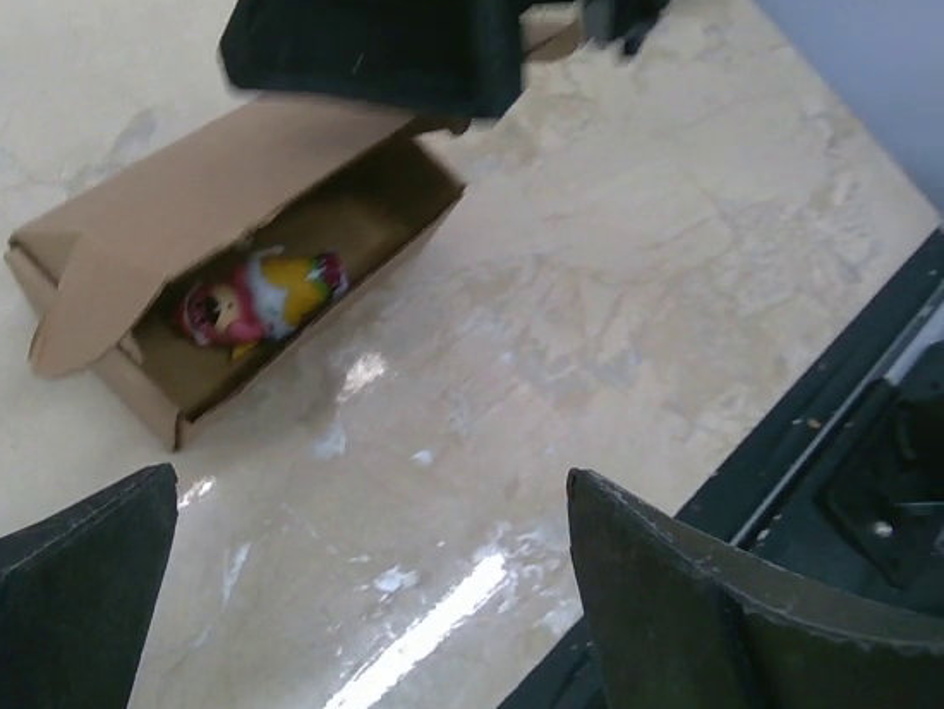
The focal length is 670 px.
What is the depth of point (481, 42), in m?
0.12
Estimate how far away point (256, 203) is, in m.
0.23
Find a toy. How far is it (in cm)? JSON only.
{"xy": [275, 292], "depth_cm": 29.2}
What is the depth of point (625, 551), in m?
0.11
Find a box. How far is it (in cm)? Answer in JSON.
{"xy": [309, 175], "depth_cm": 24.4}
